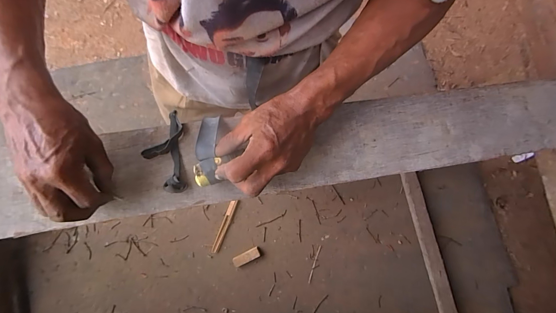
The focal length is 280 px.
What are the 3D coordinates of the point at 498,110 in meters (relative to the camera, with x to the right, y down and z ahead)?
(0.334, -0.070, 0.418)

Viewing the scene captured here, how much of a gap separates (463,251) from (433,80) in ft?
2.49

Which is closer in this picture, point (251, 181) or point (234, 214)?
point (251, 181)

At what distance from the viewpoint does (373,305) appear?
1090 millimetres

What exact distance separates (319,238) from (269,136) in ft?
3.07

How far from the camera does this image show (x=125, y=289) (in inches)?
41.96

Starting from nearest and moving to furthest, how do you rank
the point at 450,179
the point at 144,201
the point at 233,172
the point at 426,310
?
the point at 233,172 < the point at 144,201 < the point at 426,310 < the point at 450,179

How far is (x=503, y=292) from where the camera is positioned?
1.06 metres

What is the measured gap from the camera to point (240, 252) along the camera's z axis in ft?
3.64

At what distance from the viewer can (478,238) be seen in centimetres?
110.7

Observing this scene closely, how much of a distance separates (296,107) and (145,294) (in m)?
1.09

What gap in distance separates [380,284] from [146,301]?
92.4 centimetres

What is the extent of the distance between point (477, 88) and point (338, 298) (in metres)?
0.94

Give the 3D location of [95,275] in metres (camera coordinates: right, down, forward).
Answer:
(-0.705, 0.462, 1.064)

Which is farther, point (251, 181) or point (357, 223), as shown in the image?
point (357, 223)

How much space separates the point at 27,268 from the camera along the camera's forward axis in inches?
41.27

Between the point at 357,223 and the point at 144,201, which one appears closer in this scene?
the point at 144,201

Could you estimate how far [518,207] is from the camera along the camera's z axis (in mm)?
1129

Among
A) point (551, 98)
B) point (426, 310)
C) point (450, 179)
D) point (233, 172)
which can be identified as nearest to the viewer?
point (233, 172)

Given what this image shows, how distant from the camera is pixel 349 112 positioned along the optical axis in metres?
0.40

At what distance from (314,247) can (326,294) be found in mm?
182

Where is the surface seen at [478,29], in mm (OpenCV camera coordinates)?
(972, -619, 1339)

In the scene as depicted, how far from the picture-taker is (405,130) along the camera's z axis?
1.317 ft
